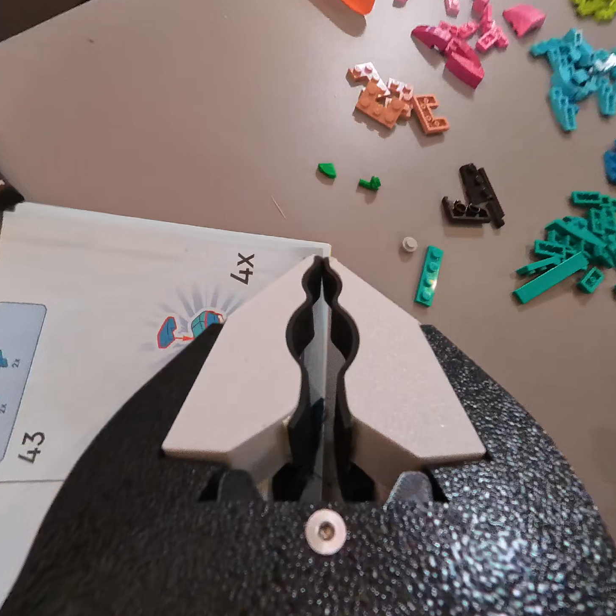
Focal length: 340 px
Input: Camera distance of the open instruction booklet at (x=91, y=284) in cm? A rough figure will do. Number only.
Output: 14
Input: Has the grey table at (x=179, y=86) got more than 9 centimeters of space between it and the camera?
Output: Yes
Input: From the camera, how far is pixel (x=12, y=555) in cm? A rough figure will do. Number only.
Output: 11
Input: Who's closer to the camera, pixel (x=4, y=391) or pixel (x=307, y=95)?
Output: pixel (x=4, y=391)
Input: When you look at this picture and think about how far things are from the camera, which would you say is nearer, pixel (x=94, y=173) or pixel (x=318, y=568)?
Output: pixel (x=318, y=568)
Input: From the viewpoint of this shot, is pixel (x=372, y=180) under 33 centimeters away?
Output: Yes
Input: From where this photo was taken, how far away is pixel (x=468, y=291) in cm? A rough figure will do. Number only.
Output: 17
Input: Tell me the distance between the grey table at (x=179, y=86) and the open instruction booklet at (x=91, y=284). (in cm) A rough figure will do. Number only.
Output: 11
